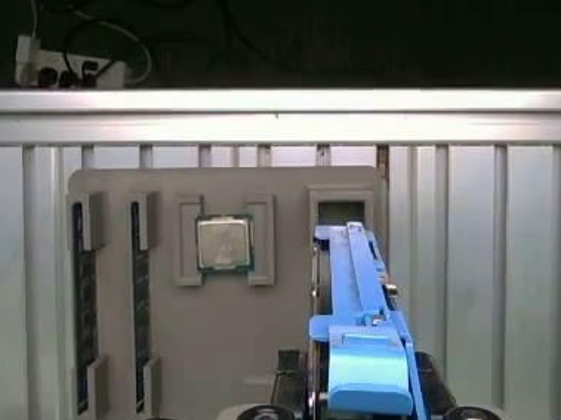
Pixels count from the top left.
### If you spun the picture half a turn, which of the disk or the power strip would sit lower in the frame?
the power strip

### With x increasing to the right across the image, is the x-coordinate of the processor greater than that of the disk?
no

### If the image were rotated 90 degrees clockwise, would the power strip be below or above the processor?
above

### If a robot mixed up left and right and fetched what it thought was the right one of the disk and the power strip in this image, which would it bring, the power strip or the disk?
the power strip

